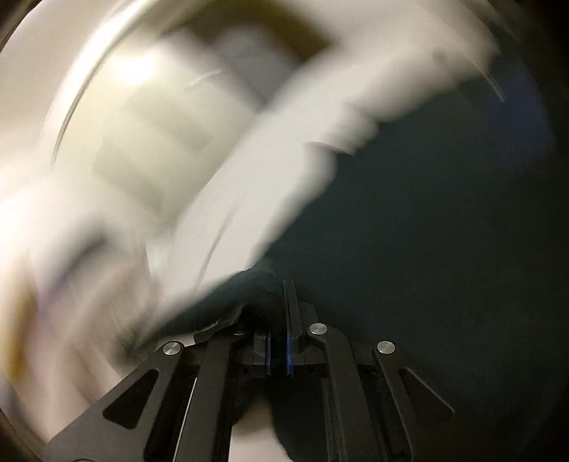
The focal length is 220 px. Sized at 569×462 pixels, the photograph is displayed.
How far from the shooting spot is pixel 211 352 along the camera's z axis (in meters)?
0.068

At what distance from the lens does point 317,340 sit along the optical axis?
0.076 meters

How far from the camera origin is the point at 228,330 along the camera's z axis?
0.263 ft

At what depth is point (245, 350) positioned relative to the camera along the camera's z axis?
2.98 inches

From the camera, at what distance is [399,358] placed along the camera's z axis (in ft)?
0.200

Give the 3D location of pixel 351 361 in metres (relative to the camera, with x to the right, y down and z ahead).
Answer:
(0.024, 0.044, 0.061)

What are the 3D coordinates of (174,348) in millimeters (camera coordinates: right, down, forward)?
(-39, 45, 67)

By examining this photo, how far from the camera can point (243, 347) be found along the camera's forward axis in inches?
3.03

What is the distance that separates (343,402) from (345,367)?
0.049 feet

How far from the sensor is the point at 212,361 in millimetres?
63

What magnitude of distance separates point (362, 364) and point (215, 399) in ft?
0.169

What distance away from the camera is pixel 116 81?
1.913 ft

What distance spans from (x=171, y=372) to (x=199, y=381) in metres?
0.012

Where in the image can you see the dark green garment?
(427,249)
